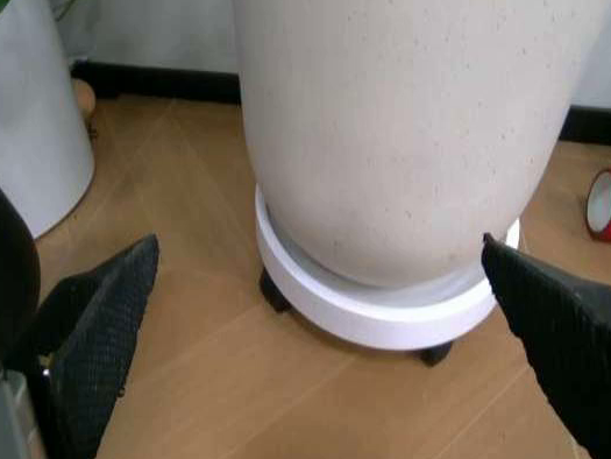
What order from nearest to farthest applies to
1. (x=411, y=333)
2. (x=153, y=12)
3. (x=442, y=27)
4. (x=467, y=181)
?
(x=442, y=27), (x=467, y=181), (x=411, y=333), (x=153, y=12)

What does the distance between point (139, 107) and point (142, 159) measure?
0.194 meters

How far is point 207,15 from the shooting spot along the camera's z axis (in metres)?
0.883

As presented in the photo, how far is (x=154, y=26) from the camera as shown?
913mm

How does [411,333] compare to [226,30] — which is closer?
[411,333]

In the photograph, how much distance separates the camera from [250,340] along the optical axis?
56.5 centimetres

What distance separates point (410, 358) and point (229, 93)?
0.670 metres

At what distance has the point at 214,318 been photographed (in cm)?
58.7

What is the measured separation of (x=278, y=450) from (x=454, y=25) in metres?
0.401

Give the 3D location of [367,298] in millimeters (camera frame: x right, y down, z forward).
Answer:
(76, 65, 474)

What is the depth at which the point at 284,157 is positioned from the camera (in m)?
0.416

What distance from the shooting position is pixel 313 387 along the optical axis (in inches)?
20.59

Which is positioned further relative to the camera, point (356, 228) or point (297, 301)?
point (297, 301)

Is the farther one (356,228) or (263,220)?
(263,220)

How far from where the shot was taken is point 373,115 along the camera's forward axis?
332 mm

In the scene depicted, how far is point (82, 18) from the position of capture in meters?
0.929

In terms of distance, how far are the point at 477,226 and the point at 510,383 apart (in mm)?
232

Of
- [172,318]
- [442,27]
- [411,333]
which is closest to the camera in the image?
[442,27]

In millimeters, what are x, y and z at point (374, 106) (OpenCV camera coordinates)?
(58, -78, 328)

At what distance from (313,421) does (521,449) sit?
0.857 feet

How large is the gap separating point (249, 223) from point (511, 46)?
19.74 inches

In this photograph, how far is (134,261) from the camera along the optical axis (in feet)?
0.327

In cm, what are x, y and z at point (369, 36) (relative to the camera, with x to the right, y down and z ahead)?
(5.0, -11.3, 30.0)
